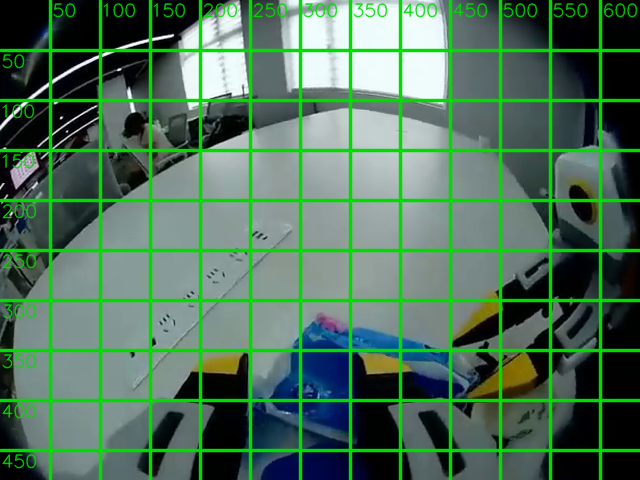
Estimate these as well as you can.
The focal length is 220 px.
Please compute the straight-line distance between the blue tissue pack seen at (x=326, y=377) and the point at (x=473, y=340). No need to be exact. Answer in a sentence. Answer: It comes to 112 mm.
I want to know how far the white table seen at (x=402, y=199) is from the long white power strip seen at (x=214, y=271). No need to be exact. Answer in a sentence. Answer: I get 341 mm.
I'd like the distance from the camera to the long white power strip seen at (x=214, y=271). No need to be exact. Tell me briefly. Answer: Maybe 260 mm.
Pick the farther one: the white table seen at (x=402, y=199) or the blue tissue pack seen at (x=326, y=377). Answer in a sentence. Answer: I think the white table.
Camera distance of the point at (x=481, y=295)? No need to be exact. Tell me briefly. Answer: Approximately 219 mm.
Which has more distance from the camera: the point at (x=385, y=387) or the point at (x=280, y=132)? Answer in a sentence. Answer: The point at (x=280, y=132) sits farther back.
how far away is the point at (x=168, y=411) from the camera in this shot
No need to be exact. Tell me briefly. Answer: Roughly 40 mm.
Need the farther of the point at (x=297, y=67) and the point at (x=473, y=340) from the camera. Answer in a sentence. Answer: The point at (x=297, y=67) sits farther back.
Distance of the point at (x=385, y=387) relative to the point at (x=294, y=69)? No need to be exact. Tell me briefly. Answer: About 3103 mm, straight-line.
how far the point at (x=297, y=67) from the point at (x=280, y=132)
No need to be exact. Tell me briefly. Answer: Around 2215 mm.
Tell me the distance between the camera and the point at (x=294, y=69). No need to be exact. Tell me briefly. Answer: Depth: 2151 mm.
